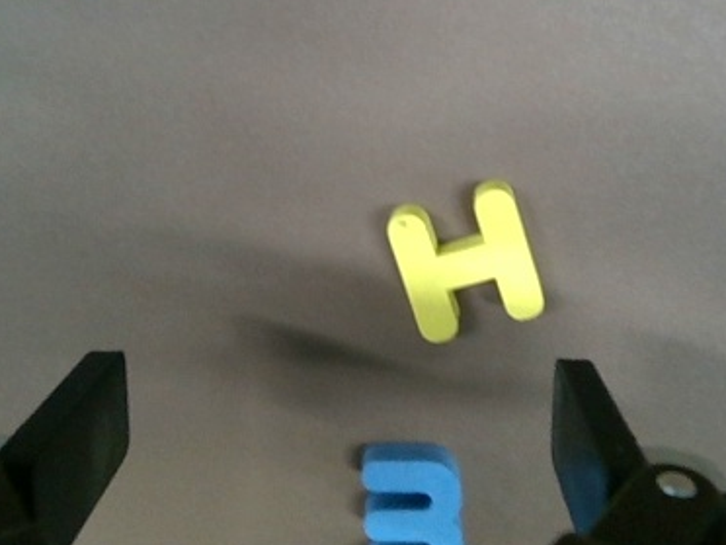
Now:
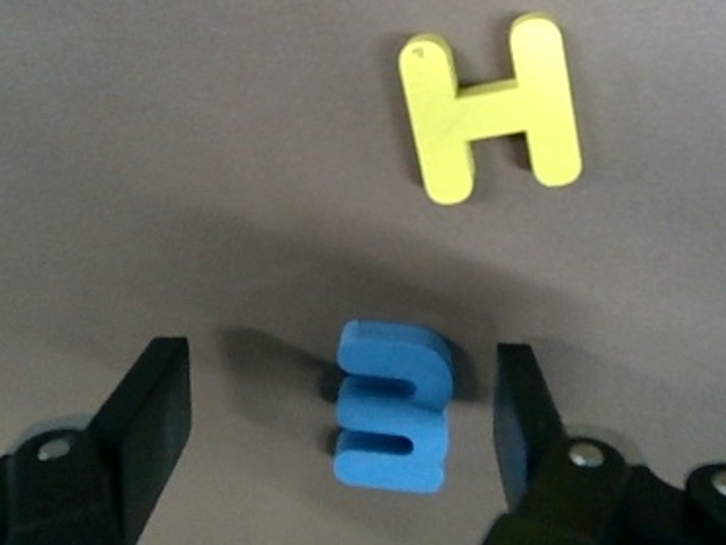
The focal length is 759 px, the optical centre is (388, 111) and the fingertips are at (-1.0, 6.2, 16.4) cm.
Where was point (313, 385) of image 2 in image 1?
[341, 504]
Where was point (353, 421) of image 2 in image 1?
[380, 533]
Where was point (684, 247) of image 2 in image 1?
[637, 355]
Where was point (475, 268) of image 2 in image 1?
[468, 392]
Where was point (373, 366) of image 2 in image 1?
[393, 483]
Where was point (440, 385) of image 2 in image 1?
[451, 496]
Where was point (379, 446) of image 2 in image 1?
out of view
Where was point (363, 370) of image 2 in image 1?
[385, 487]
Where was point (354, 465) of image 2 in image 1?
out of view
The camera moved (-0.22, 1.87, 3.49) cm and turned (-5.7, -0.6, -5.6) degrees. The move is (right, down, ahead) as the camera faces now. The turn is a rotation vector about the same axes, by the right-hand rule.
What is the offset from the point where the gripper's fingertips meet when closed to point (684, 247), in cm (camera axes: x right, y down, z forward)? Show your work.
Match in image 1: (637, 355)
Lens distortion: small
With the camera's turn undone = (637, 355) rotated by (5.7, 0.6, 5.6) degrees = (618, 297)
Shift in x = 618 − 684 = -66 px
Pixels from centre = 618 − 388 = 230 px
Depth = (focal length × move right − pixels from centre × move ahead) ÷ shift = (759 × (-0.22) − 230 × 3.49) ÷ (-66) = (-166.98 − 802.7) ÷ (-66) = -969.68 ÷ (-66) = 14.7 cm
Right of the camera = (x − centre x) × depth ÷ focal length = (684 − 388) × 14.7 ÷ 759 = 5.7 cm
Down from the camera = (y − centre y) × depth ÷ focal length = (247 − 111) × 14.7 ÷ 759 = 2.6 cm
From the fingertips = (right, down, depth) − fingertips = (5.7, 2.6, 14.7) − (-1.0, 6.2, 16.4) = (6.7, -3.6, -1.7) cm
Between the fingers? no
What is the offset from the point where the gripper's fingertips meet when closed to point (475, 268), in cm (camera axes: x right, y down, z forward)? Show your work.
Match in image 1: (468, 392)
Lens distortion: small
With the camera's turn undone = (468, 392) rotated by (5.7, 0.6, 5.6) degrees = (450, 316)
Shift in y = 316 − 268 = 48 px
Pixels from centre = 316 − 111 = 205 px
Depth = (focal length × move down − pixels from centre × move ahead) ÷ shift = (759 × 1.87 − 205 × 3.49) ÷ 48 = (1419.33 − 715.45) ÷ 48 = 703.88 ÷ 48 = 14.7 cm
Right of the camera = (x − centre x) × depth ÷ focal length = (475 − 388) × 14.7 ÷ 759 = 1.7 cm
Down from the camera = (y − centre y) × depth ÷ focal length = (268 − 111) × 14.7 ÷ 759 = 3.0 cm
From the fingertips = (right, down, depth) − fingertips = (1.7, 3.0, 14.7) − (-1.0, 6.2, 16.4) = (2.7, -3.2, -1.7) cm
Between the fingers? no
